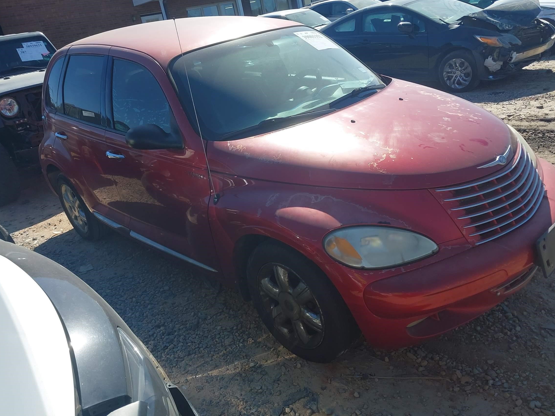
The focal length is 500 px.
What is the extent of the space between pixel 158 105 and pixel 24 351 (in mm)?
2155

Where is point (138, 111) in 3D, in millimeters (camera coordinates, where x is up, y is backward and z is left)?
(676, -3508, 973)

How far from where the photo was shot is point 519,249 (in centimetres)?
239

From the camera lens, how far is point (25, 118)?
6477 millimetres

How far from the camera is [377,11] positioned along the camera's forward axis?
8.91m

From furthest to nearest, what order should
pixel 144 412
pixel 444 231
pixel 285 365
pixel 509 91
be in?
pixel 509 91 → pixel 285 365 → pixel 444 231 → pixel 144 412

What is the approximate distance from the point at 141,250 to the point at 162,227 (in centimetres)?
134

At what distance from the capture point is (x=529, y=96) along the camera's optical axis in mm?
7169

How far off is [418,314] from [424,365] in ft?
1.91

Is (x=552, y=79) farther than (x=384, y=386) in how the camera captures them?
Yes

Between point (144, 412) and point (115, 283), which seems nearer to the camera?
point (144, 412)

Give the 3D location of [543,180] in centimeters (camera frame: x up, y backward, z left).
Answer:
(17, -291, -158)

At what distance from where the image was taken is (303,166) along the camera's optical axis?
8.54 ft

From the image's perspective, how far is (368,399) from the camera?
254 cm

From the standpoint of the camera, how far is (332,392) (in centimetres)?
263

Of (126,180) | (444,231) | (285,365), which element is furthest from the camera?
(126,180)

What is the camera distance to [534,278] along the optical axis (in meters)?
3.16

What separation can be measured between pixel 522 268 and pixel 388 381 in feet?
2.97

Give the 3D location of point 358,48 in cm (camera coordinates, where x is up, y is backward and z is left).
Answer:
(294, -914, -149)

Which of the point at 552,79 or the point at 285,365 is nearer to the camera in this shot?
the point at 285,365

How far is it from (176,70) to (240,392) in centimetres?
201

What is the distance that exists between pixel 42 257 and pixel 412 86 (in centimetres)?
275

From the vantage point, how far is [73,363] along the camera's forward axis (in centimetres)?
151
